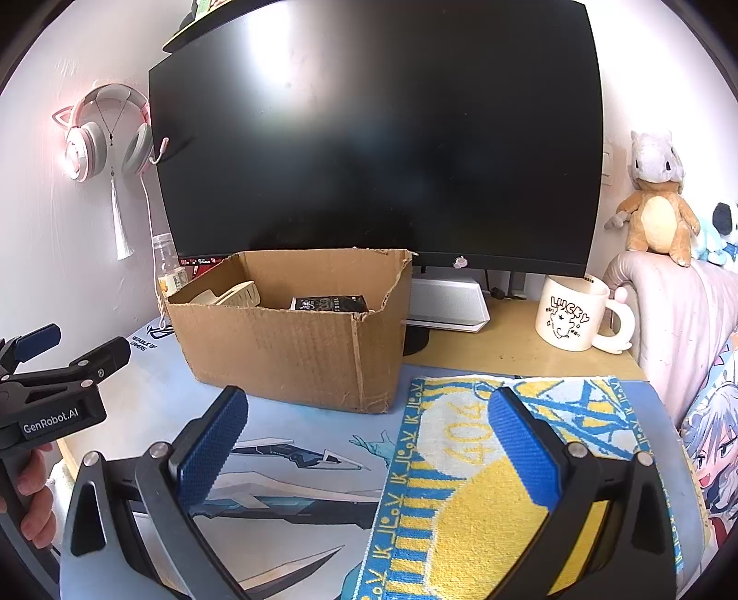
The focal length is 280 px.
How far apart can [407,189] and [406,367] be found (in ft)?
0.626

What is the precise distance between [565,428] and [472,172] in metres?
0.266

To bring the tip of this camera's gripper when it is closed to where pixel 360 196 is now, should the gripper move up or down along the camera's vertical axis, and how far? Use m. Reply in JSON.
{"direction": "up", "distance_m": 0.159}

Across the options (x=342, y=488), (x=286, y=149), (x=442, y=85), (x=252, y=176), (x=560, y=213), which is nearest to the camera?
(x=342, y=488)

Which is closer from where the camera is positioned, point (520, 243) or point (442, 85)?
point (442, 85)

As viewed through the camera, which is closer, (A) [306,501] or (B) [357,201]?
(A) [306,501]

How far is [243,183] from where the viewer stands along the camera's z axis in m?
0.316

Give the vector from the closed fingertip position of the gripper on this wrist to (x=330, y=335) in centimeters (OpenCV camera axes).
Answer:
(-2.7, -1.7, 6.7)

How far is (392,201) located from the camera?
0.295 m

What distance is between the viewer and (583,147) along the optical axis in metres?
0.203

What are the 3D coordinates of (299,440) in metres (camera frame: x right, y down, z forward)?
(-0.057, 0.112, 0.218)

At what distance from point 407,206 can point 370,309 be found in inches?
5.30

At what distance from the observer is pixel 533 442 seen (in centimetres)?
6.9

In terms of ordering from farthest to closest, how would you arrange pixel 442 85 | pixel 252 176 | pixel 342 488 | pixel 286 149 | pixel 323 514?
1. pixel 252 176
2. pixel 286 149
3. pixel 442 85
4. pixel 342 488
5. pixel 323 514

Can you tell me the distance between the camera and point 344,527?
0.147m

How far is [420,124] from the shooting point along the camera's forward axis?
0.242 meters

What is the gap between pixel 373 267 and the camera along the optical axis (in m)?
0.330

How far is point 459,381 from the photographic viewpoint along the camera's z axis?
267mm

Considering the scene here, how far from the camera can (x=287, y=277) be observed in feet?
1.185

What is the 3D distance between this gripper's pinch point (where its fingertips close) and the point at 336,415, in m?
0.133

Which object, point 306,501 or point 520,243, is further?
point 520,243

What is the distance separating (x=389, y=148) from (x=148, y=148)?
0.406 metres

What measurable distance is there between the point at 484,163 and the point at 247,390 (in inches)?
13.12

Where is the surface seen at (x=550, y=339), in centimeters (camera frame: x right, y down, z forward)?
(23.9, 4.1, 31.4)

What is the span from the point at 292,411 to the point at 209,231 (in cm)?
29.2

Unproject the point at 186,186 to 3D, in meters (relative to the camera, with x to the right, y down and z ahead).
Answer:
(-0.267, -0.179, 0.332)

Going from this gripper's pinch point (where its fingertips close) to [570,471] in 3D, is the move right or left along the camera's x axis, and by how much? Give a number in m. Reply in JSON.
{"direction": "right", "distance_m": 0.054}
